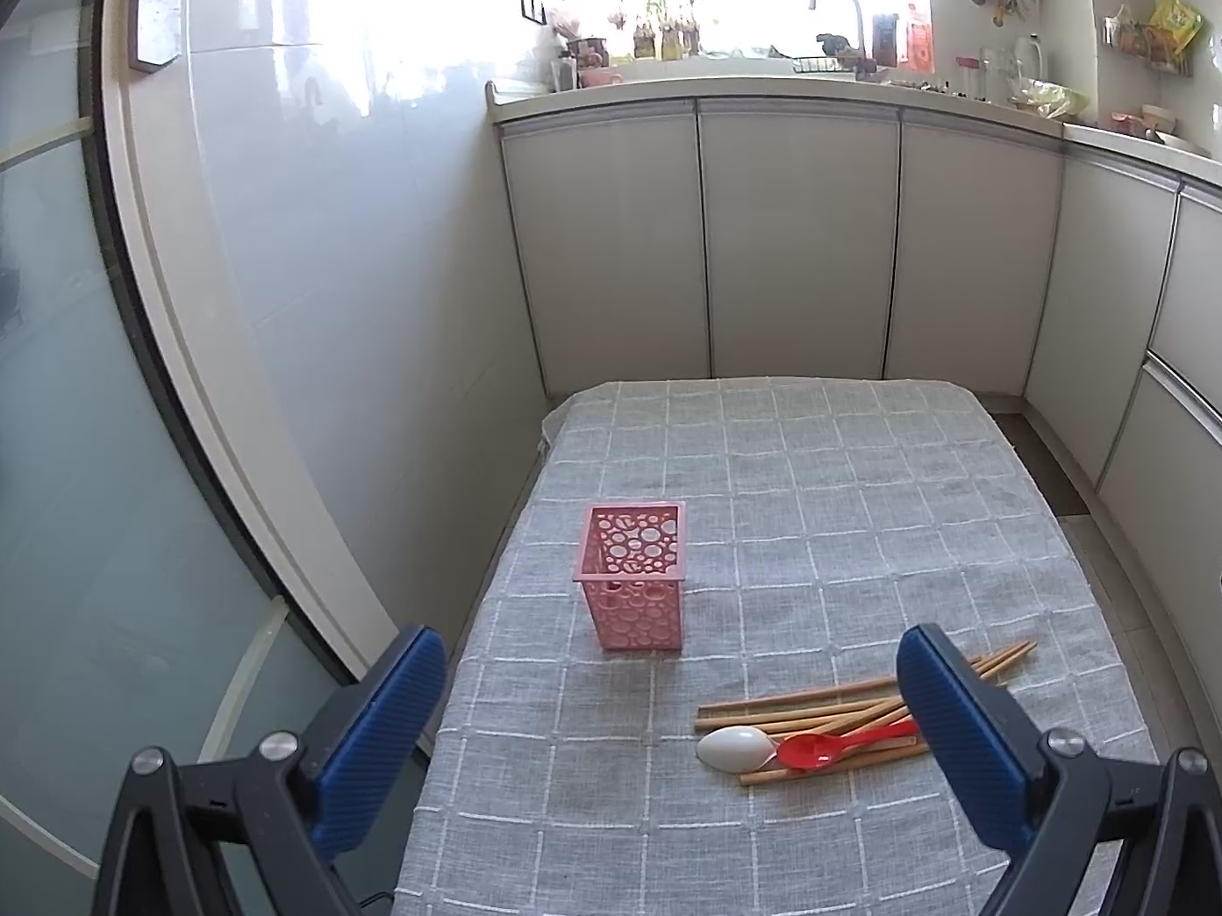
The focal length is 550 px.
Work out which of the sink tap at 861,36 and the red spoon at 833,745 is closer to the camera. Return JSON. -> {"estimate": "red spoon"}
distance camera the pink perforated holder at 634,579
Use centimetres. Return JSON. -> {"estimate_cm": 36.4}
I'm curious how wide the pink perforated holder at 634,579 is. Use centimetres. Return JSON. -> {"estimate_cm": 7.5}
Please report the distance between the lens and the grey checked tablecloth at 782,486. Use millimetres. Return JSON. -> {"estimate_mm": 587}
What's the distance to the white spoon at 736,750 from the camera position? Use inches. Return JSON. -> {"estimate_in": 13.5}
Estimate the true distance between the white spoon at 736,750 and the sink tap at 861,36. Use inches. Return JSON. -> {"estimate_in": 59.1}
